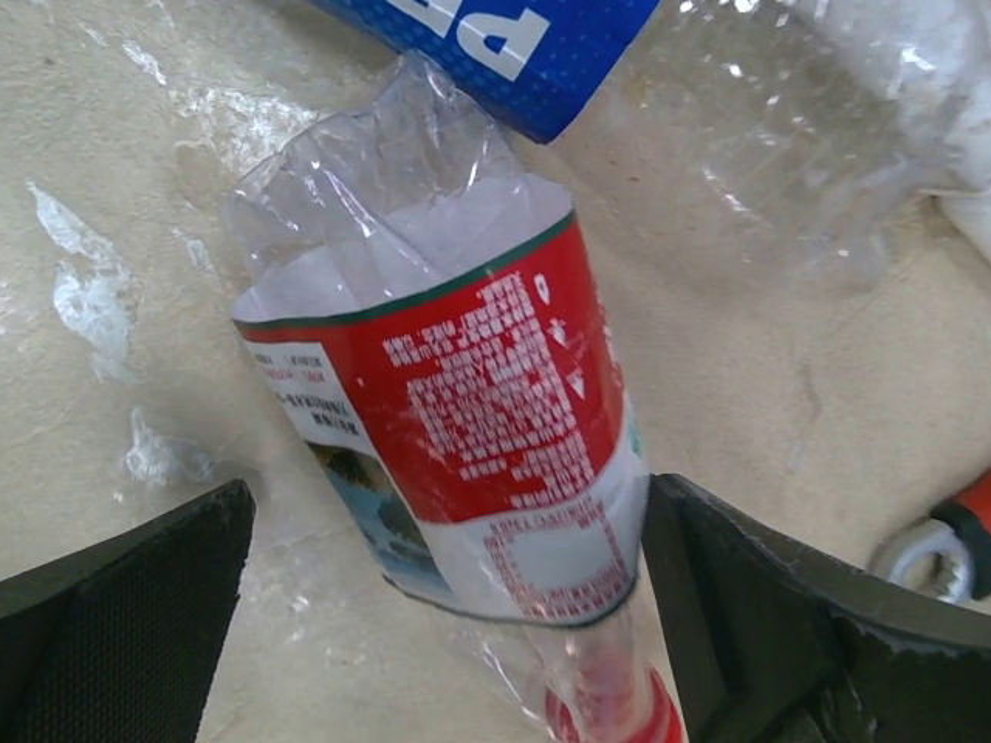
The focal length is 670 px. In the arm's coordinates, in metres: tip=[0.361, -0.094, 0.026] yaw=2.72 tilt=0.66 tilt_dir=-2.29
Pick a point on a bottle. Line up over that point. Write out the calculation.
Bottle: pixel (807, 109)
Going straight down, the gripper lands at: (456, 486)
Gap right in the image ≈ 0.086 m
Gap up in the image ≈ 0.085 m
Image right, in the arm's axes = (cos(yaw), sin(yaw)) = (cos(2.72), sin(2.72)) = (-0.912, 0.409)
Image up, in the arm's axes = (-sin(yaw), cos(yaw)) = (-0.409, -0.912)
Move = gap right × image right + gap up × image up = 0.086 × (-0.912, 0.409) + 0.085 × (-0.409, -0.912) = (-0.113, -0.042) m
Target = tip + move = (0.361, -0.094) + (-0.113, -0.042) = (0.248, -0.136) m
Length of the move = √((-0.113)² + (-0.042)²) = 0.121 m
Lined up to begin with (within 0.02 m)? 0.121 ≥ 0.02, so no
